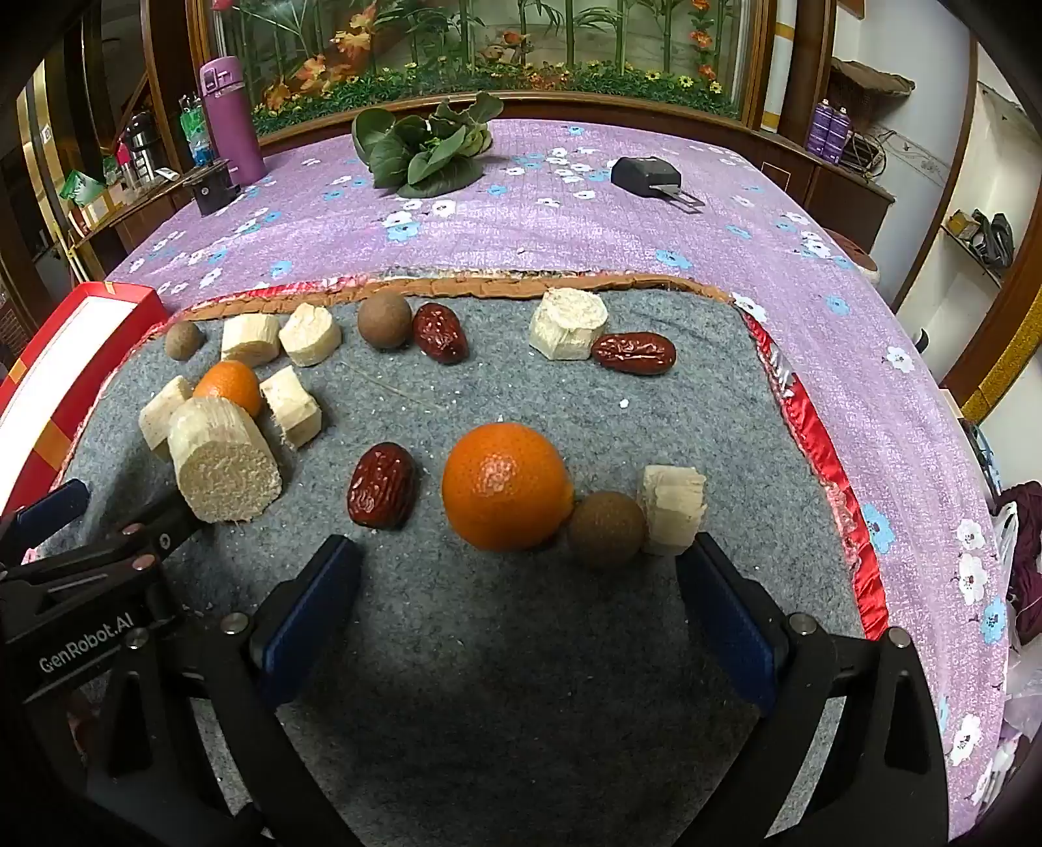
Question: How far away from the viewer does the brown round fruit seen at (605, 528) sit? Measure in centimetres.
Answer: Approximately 9.6 cm.

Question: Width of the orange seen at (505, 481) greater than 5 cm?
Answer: No.

